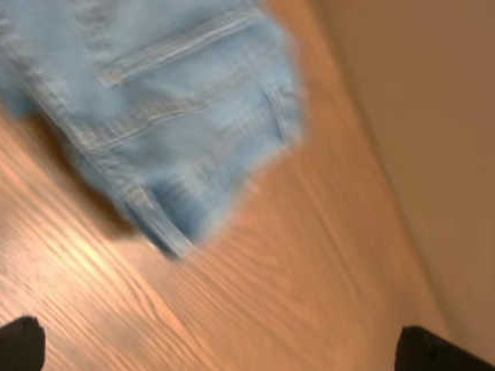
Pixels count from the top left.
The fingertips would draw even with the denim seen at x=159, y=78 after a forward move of 200 mm.
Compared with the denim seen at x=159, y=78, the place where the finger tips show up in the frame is lower.
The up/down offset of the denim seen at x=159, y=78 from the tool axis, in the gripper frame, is 39 mm up.
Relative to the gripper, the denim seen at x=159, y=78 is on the left.
